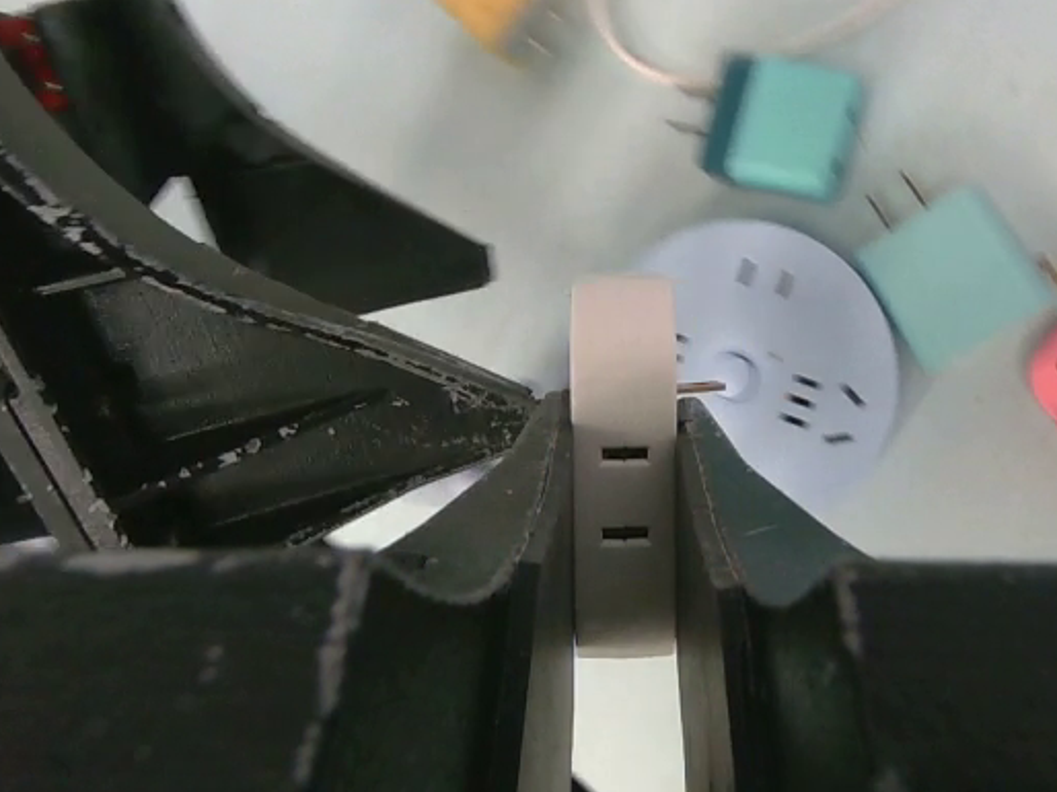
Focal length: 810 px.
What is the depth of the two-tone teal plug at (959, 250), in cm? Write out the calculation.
True size ≈ 4.1 cm
Endpoints: (881, 301), (1004, 222)
Apparent size = √((1004 − 881)² + (301 − 222)²) = 146 px
Depth = focal length × true size ÷ apparent size = 810 × 4.1 ÷ 146 = 22.7 cm
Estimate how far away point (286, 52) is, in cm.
38.0
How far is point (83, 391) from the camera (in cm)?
13.8
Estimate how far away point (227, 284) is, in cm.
14.2
